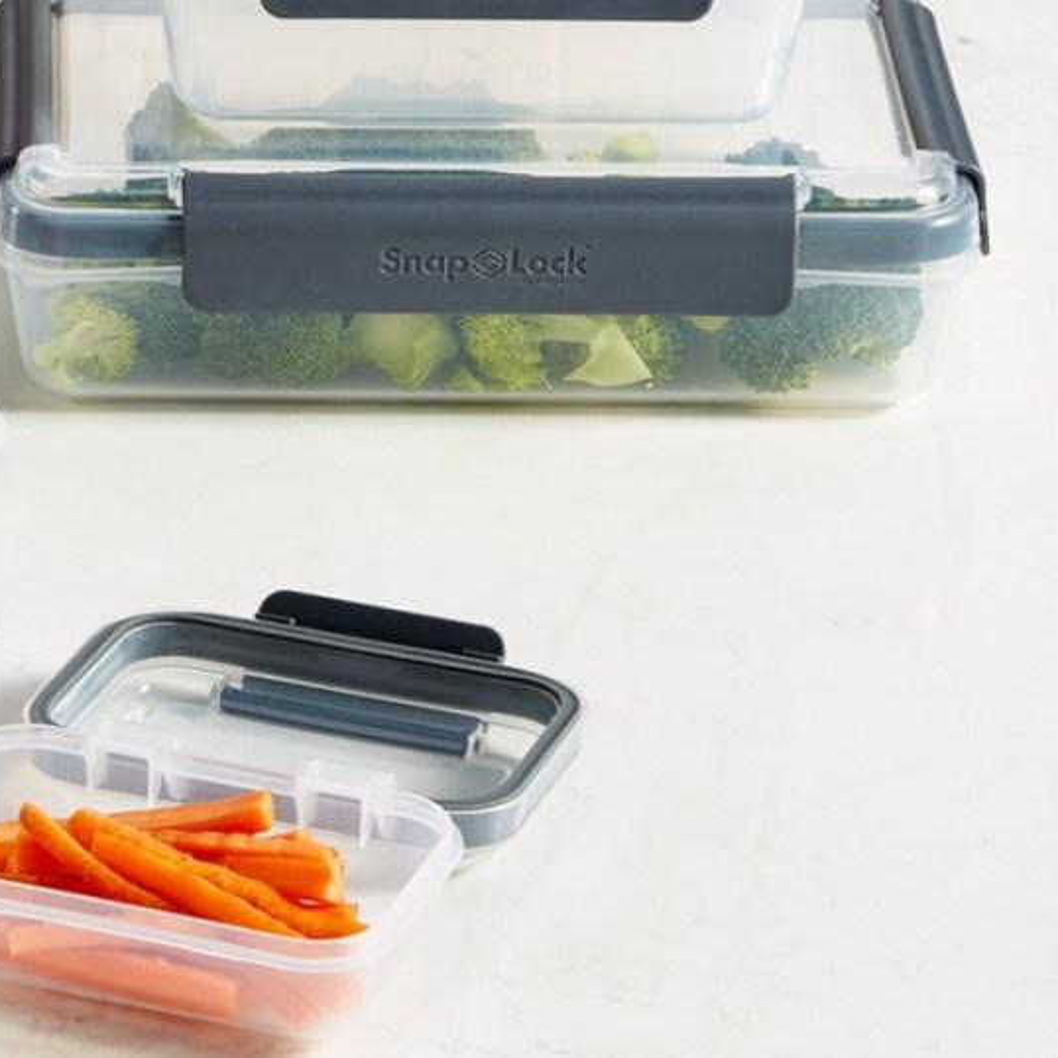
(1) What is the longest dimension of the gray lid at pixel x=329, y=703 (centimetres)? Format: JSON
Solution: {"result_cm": 12.3}
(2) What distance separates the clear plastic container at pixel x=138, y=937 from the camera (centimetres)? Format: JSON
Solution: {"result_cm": 95.5}
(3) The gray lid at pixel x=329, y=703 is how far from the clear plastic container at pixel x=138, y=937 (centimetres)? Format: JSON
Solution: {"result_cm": 13.2}
